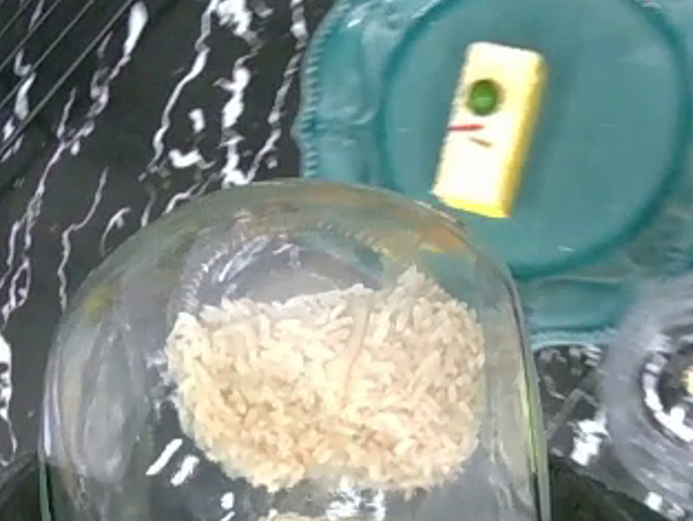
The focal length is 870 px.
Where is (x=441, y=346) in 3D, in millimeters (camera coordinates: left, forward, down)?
(-14, 127, 13)

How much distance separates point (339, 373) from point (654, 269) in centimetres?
27.6

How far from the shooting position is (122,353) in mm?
126

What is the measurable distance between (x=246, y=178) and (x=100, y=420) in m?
0.325

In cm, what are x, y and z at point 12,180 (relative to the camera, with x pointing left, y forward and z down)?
(18.6, 48.4, -4.4)

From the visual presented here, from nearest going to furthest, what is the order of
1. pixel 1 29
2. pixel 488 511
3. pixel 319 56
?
1. pixel 488 511
2. pixel 319 56
3. pixel 1 29

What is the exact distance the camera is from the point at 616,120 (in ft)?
1.270

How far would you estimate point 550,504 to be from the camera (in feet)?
0.443

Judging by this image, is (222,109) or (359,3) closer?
(359,3)

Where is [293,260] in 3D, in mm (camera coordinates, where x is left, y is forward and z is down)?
(8, 132, 0)

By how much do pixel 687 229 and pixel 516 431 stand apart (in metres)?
0.264

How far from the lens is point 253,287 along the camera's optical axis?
129 millimetres

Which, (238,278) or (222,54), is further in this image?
(222,54)

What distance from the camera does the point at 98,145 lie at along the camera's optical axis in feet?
1.544

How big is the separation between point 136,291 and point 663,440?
296mm

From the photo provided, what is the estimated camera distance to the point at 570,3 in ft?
1.307

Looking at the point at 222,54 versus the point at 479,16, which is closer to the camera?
the point at 479,16

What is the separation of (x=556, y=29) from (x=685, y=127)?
2.78 inches

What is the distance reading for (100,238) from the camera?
0.464 meters

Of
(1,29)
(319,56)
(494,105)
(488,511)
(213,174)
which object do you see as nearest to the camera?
(488,511)

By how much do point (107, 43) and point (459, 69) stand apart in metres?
0.193

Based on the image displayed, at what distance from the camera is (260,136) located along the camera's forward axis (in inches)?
17.47

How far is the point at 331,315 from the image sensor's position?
4.96 inches
